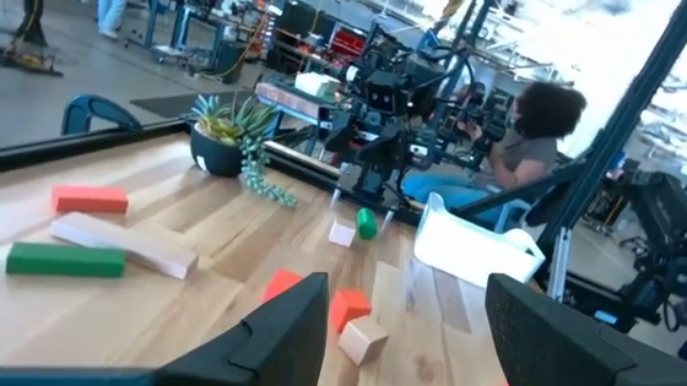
Slicing the image top to bottom at a point between the tan cube at pixel x=364, y=336 and the green bar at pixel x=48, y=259, would the green bar be in the left or right half?
left
Which edge should a side-to-side scan start from, left or right, if the green bar is meant to come after the tan cube at pixel x=364, y=336?
right
